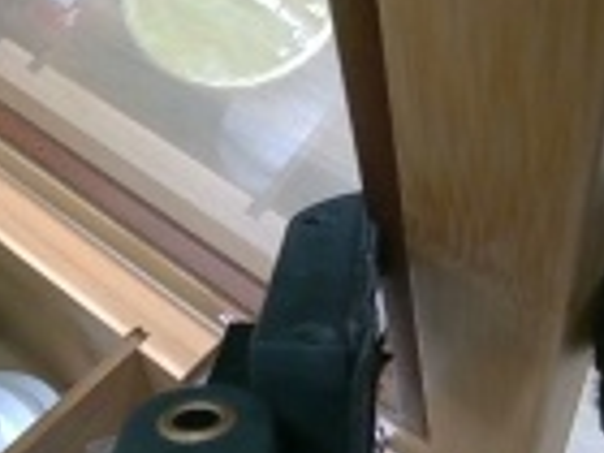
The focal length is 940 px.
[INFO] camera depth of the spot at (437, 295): 9.5 cm
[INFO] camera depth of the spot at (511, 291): 8.5 cm
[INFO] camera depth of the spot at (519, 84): 6.5 cm
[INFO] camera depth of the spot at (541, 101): 6.5 cm
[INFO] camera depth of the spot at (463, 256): 8.7 cm
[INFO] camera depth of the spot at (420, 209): 8.5 cm
